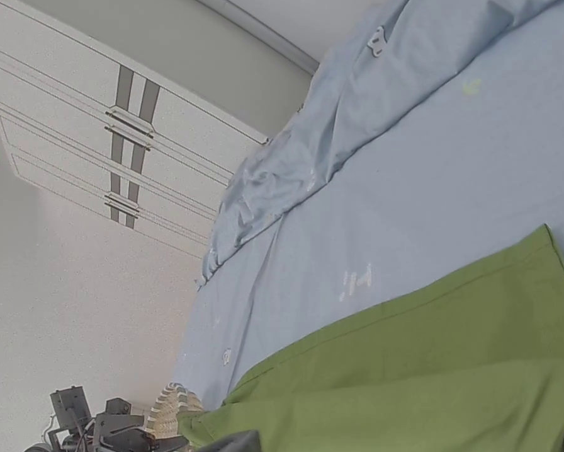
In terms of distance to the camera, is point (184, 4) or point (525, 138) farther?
point (184, 4)

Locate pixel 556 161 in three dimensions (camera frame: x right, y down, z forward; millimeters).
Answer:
(166, -48, 156)

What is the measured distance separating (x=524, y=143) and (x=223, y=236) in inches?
35.08

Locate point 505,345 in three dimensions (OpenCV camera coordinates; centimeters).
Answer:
(11.1, 6.1, 13.1)

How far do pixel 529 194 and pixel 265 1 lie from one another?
1549mm

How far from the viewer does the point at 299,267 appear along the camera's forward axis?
1.516 feet

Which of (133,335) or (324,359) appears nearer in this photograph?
(324,359)

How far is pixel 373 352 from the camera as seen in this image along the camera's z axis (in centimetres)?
22.8

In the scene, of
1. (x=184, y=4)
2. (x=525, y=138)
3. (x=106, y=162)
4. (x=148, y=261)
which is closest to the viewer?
(x=525, y=138)

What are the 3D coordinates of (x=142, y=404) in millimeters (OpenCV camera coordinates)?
(-1482, 1656, 3009)

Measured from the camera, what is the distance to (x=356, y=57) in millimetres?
489

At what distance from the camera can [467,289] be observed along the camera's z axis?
6.89 inches

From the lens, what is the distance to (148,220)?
2.296 meters

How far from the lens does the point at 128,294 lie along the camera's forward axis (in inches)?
107.52

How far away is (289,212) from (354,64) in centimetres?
28.8

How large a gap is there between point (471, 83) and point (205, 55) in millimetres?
1294

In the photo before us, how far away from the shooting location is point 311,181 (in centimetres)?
55.4

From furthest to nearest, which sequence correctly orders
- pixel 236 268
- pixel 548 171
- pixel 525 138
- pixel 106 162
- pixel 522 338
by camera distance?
1. pixel 106 162
2. pixel 236 268
3. pixel 525 138
4. pixel 548 171
5. pixel 522 338

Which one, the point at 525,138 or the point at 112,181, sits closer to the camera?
the point at 525,138

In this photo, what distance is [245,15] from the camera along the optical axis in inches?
56.51

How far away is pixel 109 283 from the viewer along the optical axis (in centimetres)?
269.2

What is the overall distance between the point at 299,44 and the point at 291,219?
1.205 metres

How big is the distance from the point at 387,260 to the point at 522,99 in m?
0.182
